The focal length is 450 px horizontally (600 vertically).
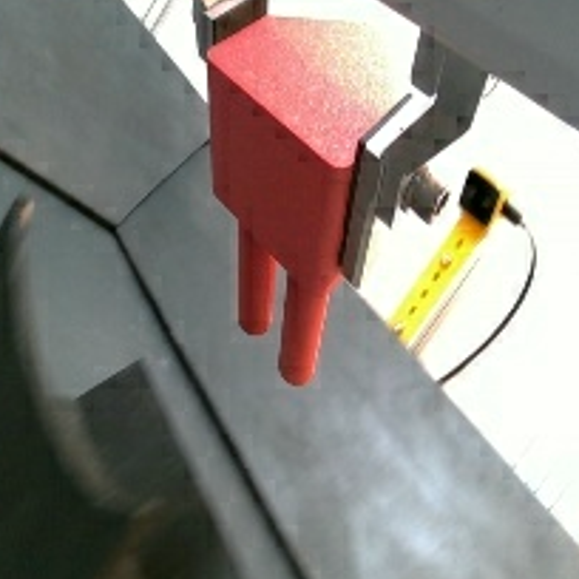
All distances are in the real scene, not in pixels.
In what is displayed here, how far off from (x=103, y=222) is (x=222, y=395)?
22.4 cm

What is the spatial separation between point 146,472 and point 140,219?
1.113ft

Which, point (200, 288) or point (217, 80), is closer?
point (217, 80)

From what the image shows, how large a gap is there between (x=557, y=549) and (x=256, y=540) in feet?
0.767

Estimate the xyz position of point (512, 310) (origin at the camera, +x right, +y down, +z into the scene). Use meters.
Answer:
(0.239, 0.017, 0.488)

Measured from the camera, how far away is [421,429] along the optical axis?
0.398 meters

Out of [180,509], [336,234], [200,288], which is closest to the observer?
[336,234]

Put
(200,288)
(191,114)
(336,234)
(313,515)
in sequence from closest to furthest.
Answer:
(336,234) < (313,515) < (200,288) < (191,114)

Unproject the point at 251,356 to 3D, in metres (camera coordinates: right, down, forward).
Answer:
(-0.036, 0.047, 0.417)

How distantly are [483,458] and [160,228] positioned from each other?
0.376 meters

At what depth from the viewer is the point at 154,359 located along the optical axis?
37.3 centimetres

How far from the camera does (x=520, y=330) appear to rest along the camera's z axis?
19.96 inches

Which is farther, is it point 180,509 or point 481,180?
point 481,180

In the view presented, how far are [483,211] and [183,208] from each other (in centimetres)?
34.7

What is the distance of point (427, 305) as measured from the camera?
0.517 m

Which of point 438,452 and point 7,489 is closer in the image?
point 7,489

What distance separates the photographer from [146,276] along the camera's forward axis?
1.520ft

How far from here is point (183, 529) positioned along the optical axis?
208 mm

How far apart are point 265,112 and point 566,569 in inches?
14.39

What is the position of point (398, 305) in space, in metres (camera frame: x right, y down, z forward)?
(0.129, 0.014, 0.534)

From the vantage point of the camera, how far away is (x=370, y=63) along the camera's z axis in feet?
0.434

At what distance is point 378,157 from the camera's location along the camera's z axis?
0.335ft

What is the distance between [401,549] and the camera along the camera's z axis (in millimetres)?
331
